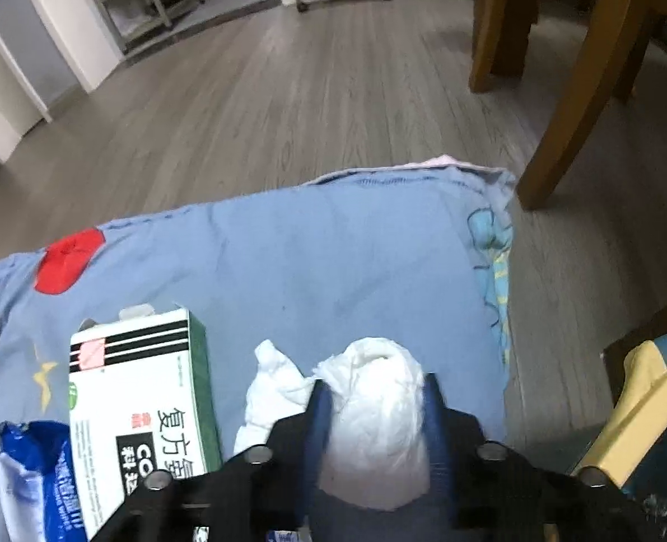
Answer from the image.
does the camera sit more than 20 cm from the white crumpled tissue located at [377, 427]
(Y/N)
N

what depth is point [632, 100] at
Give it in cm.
50.4 cm

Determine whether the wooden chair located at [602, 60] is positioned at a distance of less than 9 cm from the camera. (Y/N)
N

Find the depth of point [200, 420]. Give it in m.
0.120 m

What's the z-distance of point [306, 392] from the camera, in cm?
11.3 cm

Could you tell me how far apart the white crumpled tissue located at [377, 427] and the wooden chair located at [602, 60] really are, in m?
0.352 m

